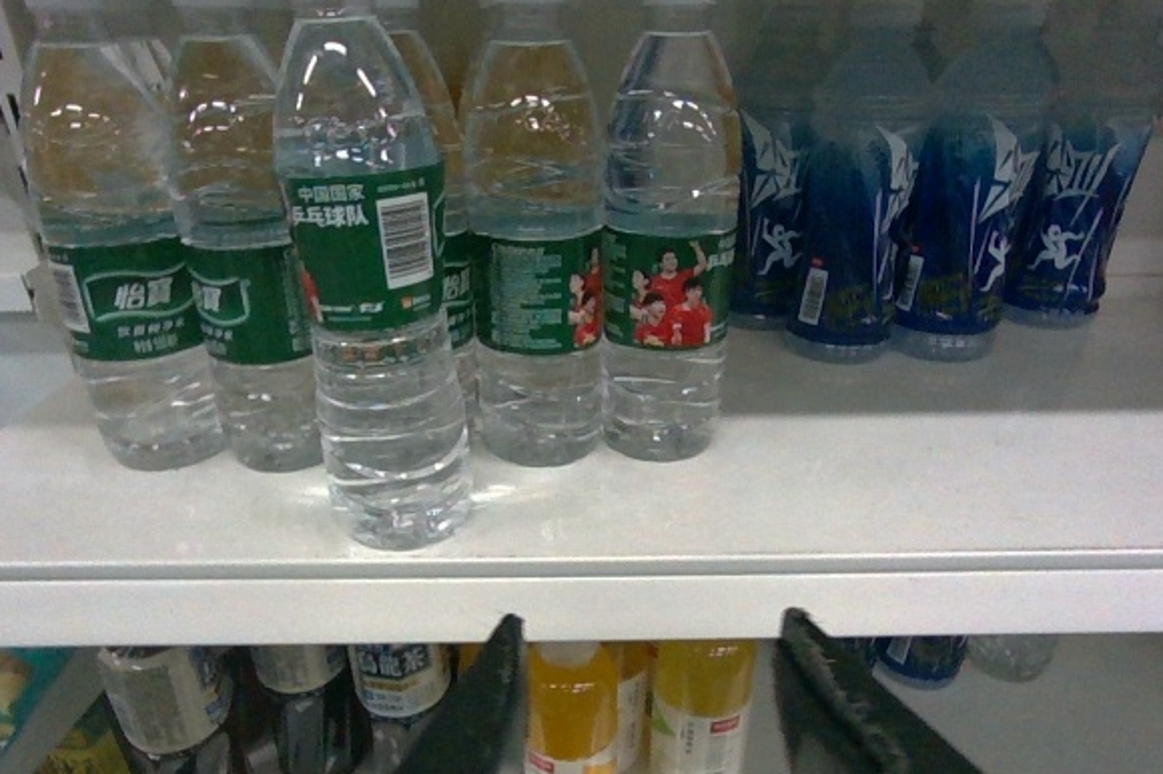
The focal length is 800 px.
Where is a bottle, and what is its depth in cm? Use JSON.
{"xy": [97, 145], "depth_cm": 33.7}
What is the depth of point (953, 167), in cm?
47.7
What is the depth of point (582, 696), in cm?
47.5
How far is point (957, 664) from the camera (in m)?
0.668
